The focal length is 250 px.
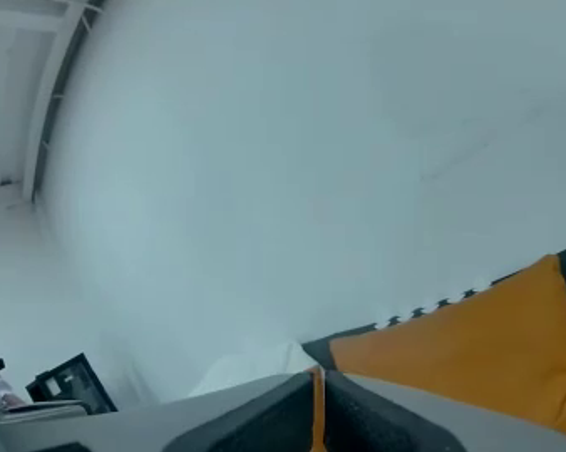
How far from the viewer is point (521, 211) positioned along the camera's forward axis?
420 millimetres

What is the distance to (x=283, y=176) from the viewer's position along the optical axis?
0.722 metres

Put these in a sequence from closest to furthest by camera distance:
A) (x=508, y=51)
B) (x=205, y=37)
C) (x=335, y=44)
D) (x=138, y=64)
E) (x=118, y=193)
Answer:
(x=508, y=51), (x=335, y=44), (x=205, y=37), (x=138, y=64), (x=118, y=193)

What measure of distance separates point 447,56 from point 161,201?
1.091 metres

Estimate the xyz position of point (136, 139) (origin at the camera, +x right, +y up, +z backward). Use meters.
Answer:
(-0.671, 0.397, -1.081)

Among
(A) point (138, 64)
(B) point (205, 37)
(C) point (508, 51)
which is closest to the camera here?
(C) point (508, 51)

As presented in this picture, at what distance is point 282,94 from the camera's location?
0.684 metres

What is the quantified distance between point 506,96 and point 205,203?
0.930 metres

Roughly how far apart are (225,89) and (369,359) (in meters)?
0.883

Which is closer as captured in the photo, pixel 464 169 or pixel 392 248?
pixel 464 169

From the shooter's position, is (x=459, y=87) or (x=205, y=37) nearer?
(x=459, y=87)

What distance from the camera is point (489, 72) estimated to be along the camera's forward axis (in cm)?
41.1

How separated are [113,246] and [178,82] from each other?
1013 mm

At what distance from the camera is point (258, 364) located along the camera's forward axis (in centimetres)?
77.3

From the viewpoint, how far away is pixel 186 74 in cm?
86.4

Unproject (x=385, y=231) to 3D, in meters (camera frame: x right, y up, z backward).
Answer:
(0.255, -0.012, -0.596)

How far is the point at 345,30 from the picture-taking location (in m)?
0.563

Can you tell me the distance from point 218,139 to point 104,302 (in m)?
1.612

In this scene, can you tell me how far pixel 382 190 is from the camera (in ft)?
1.923

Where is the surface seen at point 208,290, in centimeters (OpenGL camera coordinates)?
(-29.9, -25.2, -97.9)

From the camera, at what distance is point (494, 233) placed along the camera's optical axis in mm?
458

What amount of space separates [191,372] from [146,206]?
2.853ft
